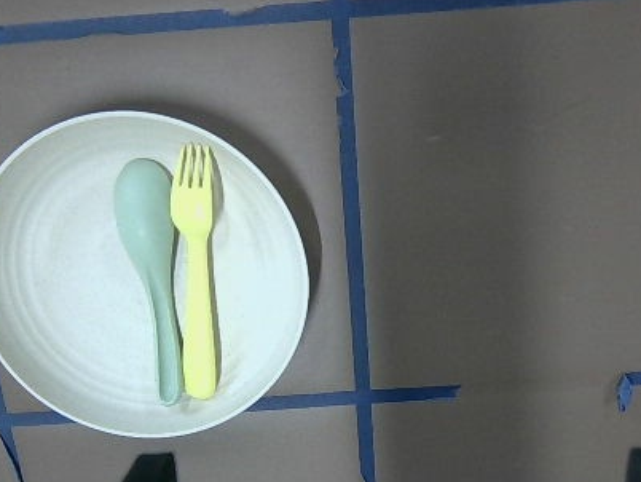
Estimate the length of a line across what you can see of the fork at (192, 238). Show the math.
Physical size ≈ 15.4 cm
Edge pixels: (191, 144), (195, 396)
Size in pixels = √((195 - 191)² + (396 - 144)²) = 252 px
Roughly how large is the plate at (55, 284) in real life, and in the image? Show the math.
Physical size ≈ 19.9 cm
Edge pixels: (14, 151), (259, 396)
Size in pixels = √((259 - 14)² + (396 - 151)²) = 346 px
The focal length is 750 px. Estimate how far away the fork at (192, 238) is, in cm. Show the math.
Distance = focal length × physical size / size in pixels = 750 × 15.4 / 252 = 45.8 cm
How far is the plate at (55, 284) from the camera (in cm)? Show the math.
Distance = focal length × physical size / size in pixels = 750 × 19.9 / 346 = 43.1 cm
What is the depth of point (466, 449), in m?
0.498
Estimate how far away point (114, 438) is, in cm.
49.7
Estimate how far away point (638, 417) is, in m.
0.491
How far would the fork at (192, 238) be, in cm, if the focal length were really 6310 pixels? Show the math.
Distance = focal length × physical size / size in pixels = 6310 × 15.4 / 252 = 385.6 cm
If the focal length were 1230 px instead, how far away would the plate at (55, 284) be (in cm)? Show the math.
Distance = focal length × physical size / size in pixels = 1230 × 19.9 / 346 = 70.7 cm
